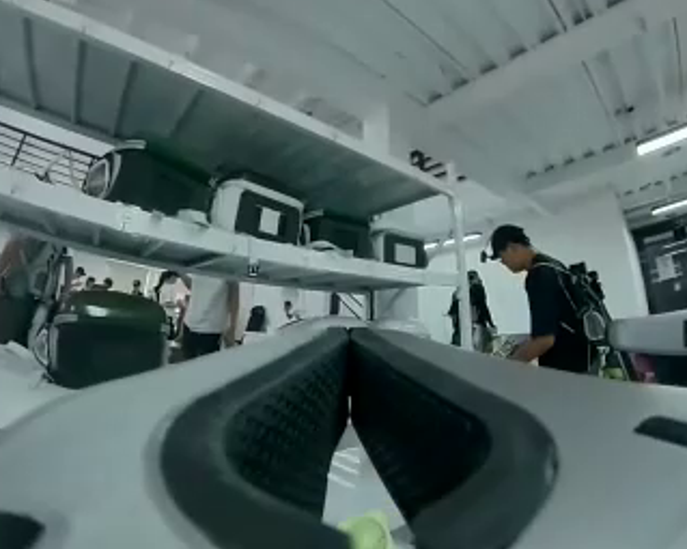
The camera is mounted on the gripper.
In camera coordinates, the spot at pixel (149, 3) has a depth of 103.8 centimetres.
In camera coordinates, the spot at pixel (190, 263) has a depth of 118.4 centimetres.
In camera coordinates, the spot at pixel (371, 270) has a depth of 105.5 centimetres.
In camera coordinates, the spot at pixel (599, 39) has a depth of 127.5 centimetres.
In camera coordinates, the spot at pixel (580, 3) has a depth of 118.1 centimetres.
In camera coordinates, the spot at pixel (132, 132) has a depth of 101.1 centimetres.
